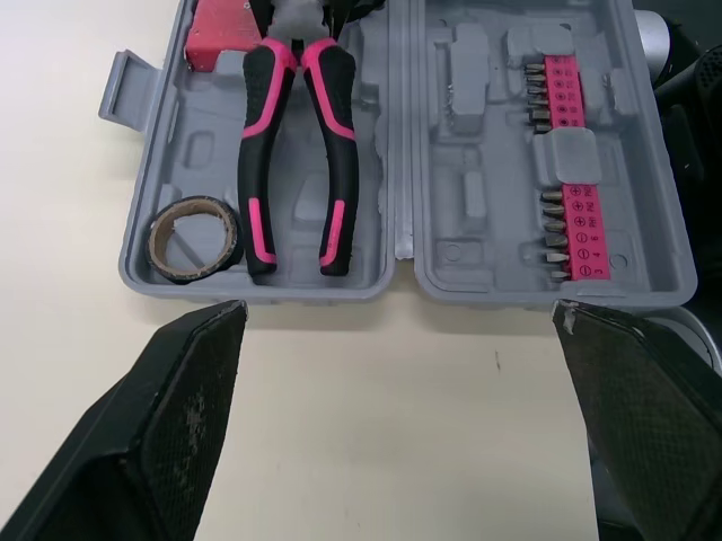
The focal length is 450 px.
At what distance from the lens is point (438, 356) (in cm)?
19.3

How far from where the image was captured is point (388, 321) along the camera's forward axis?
0.198 m

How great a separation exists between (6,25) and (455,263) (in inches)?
11.82

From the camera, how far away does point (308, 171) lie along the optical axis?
0.722 feet

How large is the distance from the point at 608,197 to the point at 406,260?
4.06 inches

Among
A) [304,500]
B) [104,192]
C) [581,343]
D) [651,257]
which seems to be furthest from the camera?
[104,192]

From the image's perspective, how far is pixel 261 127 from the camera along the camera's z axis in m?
0.183

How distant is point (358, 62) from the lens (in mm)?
233

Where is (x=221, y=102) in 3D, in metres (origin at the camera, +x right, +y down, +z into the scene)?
(-0.075, -0.089, 0.230)

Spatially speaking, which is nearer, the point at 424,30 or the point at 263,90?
the point at 263,90

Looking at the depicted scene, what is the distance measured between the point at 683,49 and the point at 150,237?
34.9 cm

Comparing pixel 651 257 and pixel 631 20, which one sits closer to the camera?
pixel 651 257

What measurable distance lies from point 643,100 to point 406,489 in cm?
21.1

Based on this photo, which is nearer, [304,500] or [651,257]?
[304,500]

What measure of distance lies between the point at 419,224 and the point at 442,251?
0.89 inches

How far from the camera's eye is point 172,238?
20.4 centimetres

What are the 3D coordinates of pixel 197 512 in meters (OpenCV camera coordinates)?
(-0.027, 0.039, 0.070)

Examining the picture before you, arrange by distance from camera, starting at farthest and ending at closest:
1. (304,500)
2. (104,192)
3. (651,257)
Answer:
(104,192), (651,257), (304,500)

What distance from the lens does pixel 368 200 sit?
0.214 m

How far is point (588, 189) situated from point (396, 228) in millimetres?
89

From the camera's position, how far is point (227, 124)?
227 mm

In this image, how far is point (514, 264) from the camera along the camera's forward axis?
0.664 feet

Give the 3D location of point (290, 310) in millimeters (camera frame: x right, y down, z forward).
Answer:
(-34, 18, 201)
